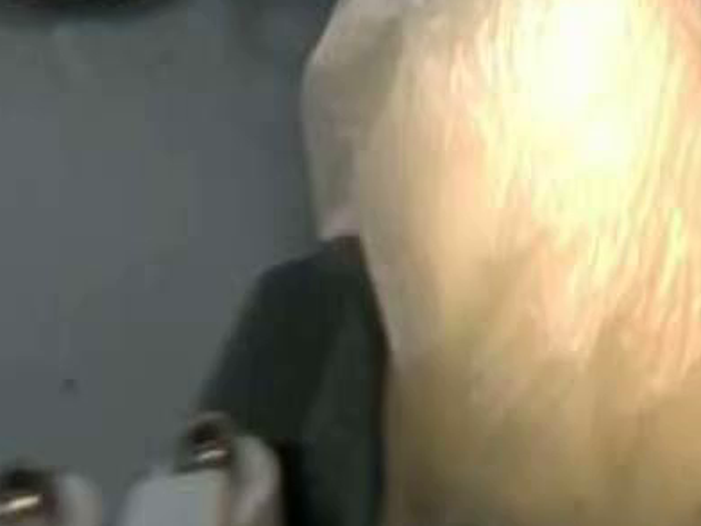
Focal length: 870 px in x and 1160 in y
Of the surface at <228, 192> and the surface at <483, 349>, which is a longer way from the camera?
the surface at <228, 192>
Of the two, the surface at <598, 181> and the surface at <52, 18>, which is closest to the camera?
the surface at <598, 181>
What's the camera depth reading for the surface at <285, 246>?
149 millimetres
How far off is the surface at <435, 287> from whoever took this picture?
100 millimetres
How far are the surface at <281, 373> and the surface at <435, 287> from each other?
18 millimetres
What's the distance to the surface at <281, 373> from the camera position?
97 millimetres
